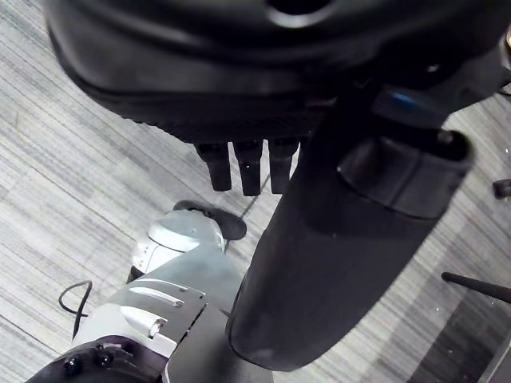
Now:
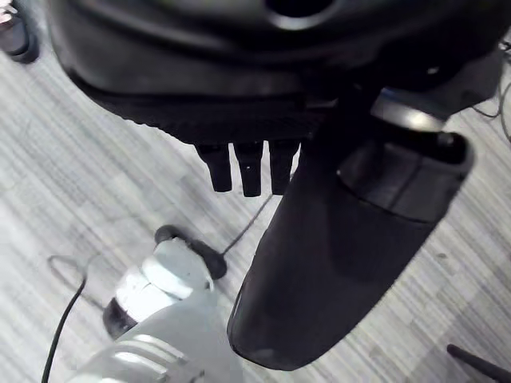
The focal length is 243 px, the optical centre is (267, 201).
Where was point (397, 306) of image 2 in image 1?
hidden
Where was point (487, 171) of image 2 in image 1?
[467, 113]
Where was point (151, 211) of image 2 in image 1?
[163, 191]
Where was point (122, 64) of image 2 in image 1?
on the gripper
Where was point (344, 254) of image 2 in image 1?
on the gripper
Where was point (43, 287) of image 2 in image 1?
[68, 281]
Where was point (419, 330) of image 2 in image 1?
[417, 264]
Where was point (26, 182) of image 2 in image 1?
[27, 179]
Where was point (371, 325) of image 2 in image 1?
hidden
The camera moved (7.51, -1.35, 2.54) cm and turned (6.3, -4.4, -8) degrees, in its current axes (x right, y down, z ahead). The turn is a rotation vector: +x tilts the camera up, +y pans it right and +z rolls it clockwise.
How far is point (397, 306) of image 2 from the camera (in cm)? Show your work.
In image 1: hidden, so can't triangulate
Estimated depth ≈ 72.6 cm
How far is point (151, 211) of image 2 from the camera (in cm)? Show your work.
In image 1: (163, 191)
Lens distortion: small
Corrected for the turn = (163, 191) rotated by (-6.3, 4.4, 8) degrees = (185, 205)
Parallax in x = 185 − 151 = 34 px
Pixels from centre = 185 − 267 = -82 px
Depth = (focal length × move right − pixels from centre × move ahead) / parallax = (243 × 7.51 − (-82) × 2.54) / 34 = (1824.93 − (-208.28)) / 34 = 2033.21 / 34 = 59.8 cm
